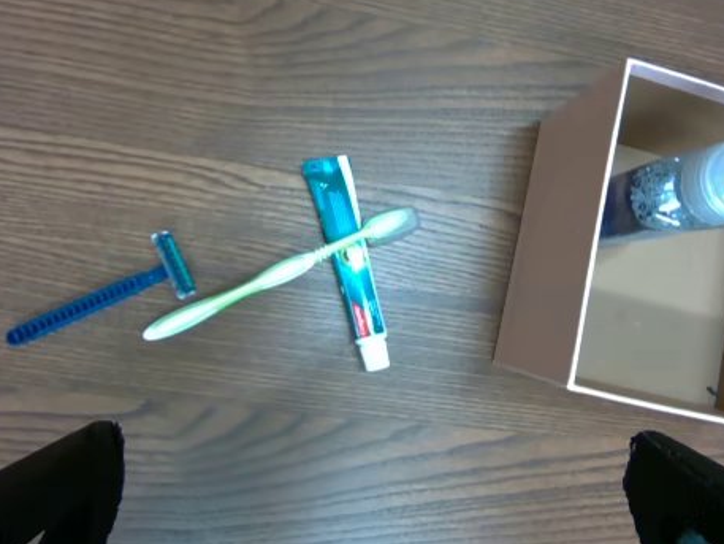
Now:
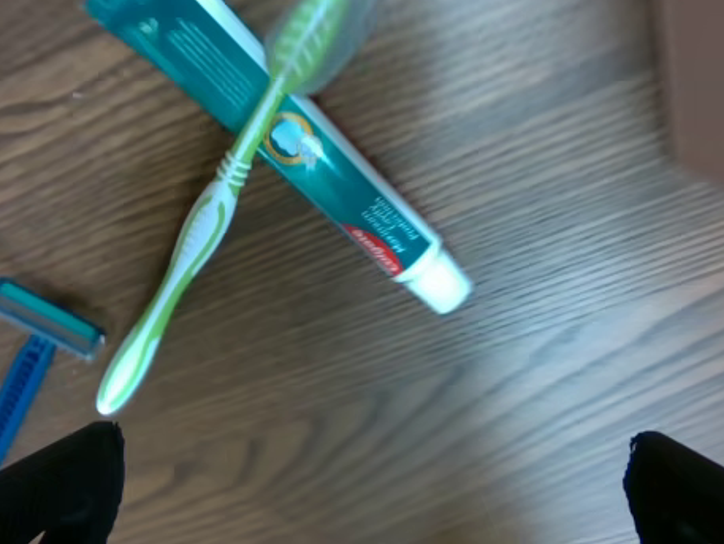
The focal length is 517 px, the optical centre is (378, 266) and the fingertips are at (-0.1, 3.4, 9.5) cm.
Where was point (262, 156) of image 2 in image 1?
[335, 255]
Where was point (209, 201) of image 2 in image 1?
[298, 260]
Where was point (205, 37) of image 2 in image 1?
[343, 201]
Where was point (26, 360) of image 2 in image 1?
[131, 282]
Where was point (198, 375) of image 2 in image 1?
[212, 347]
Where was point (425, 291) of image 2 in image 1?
[367, 353]
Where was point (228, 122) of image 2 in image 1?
[329, 236]
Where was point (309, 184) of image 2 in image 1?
[349, 276]
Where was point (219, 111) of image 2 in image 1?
[329, 229]
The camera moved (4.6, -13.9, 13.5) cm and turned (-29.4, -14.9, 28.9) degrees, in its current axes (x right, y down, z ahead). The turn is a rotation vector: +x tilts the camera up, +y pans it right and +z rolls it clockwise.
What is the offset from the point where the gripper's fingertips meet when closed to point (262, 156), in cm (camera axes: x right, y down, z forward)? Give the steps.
In image 1: (335, 255)
Lens distortion: small
Without the rotation = (335, 255) rotated by (29.4, 14.9, -28.9) degrees = (396, -39)
Parallax in y = -39 - 156 = -195 px
Pixels from centre = -39 - 266 = -305 px
Depth = (focal length · move down - pixels from centre · move ahead) / parallax = (517 · (-13.9) - (-305) · 13.5) / (-195) = (-7186.3 - (-4117.5)) / (-195) = -3068.8 / (-195) = 15.7 cm
Right of the camera = (x - centre x) · depth / focal length = (262 - 378) · 15.7 / 517 = -3.5 cm
Down from the camera = (y - centre y) · depth / focal length = (156 - 266) · 15.7 / 517 = -3.3 cm
From the fingertips = (right, down, depth) - fingertips = (-3.5, -3.3, 15.7) - (-0.1, 3.4, 9.5) = (-3.4, -6.7, 6.2) cm
Between the fingers? no
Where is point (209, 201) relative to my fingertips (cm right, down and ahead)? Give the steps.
In image 1: (298, 260)
Lens distortion: small
Without the rotation = (298, 260) rotated by (29.4, 14.9, -28.9) degrees = (364, -9)
Parallax in y = -9 - 201 = -210 px
Pixels from centre = -9 - 266 = -275 px
Depth = (focal length · move down - pixels from centre · move ahead) / parallax = (517 · (-13.9) - (-275) · 13.5) / (-210) = (-7186.3 - (-3712.5)) / (-210) = -3473.8 / (-210) = 16.5 cm
Right of the camera = (x - centre x) · depth / focal length = (209 - 378) · 16.5 / 517 = -5.4 cm
Down from the camera = (y - centre y) · depth / focal length = (201 - 266) · 16.5 / 517 = -2.1 cm
From the fingertips = (right, down, depth) - fingertips = (-5.4, -2.1, 16.5) - (-0.1, 3.4, 9.5) = (-5.3, -5.5, 7.0) cm
Between the fingers? no
